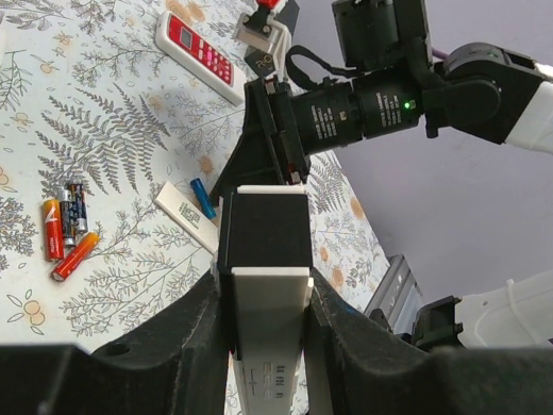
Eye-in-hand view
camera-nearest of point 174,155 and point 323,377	point 323,377
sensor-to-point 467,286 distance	76.5 cm
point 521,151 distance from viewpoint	66.3 cm
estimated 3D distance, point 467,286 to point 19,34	76.1 cm
